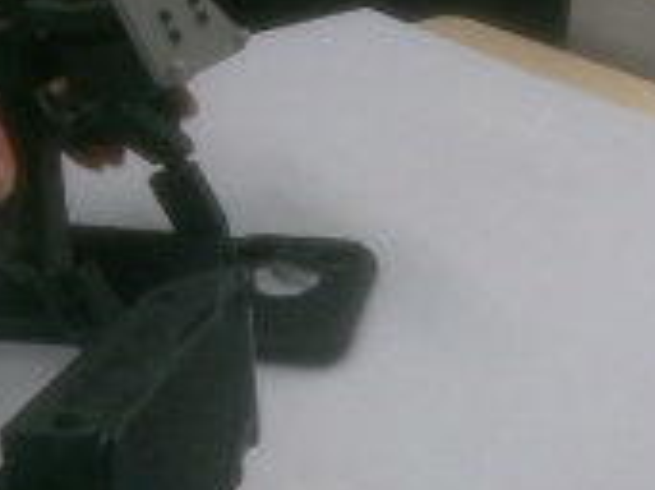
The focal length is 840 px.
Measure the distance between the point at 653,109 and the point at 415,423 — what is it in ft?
1.207

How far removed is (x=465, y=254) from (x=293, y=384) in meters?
0.113

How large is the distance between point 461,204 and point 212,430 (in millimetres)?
347

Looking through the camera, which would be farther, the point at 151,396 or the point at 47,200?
the point at 47,200

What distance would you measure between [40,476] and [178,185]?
325mm

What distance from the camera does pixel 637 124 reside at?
49.5 cm

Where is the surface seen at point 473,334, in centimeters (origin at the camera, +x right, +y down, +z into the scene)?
(5.9, 3.6, 33.0)

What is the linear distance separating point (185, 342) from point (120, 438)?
16 millimetres

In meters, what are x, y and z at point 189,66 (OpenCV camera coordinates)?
(-0.045, -0.060, 0.296)

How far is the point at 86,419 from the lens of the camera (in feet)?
0.228

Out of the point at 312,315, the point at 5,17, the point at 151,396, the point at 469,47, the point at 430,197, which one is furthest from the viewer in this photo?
the point at 469,47

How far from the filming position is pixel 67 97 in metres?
0.314

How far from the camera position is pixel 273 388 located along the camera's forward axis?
31.5 centimetres

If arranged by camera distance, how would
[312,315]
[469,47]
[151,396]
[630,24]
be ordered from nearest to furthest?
[151,396]
[312,315]
[469,47]
[630,24]

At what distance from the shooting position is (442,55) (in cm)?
61.1

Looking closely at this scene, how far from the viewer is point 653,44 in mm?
2299

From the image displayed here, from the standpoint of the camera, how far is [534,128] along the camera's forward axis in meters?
0.496

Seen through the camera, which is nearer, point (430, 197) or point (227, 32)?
point (227, 32)

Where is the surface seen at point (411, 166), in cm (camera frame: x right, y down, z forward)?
(4.8, -4.3, 46.3)

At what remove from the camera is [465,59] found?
23.77 inches

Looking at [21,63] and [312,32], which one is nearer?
[21,63]

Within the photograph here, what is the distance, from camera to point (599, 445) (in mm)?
271

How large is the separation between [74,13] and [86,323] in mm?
110
